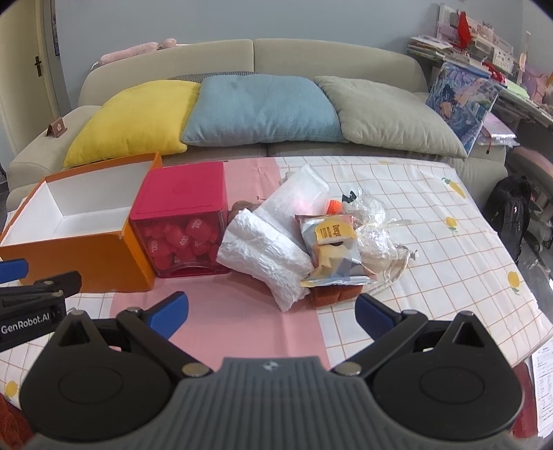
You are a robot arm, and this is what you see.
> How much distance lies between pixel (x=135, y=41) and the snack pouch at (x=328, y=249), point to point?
about 1.554 m
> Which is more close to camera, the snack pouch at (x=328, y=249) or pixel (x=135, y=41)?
the snack pouch at (x=328, y=249)
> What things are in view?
A sofa with cushions, a table with an open box, a red bin and a pile of packets and wrappers, a cluttered side desk, a black backpack and black gripper fingers.
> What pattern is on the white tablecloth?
It has a grid of thin lines with small yellow designs dotted over it.
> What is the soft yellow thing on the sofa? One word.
Cushion
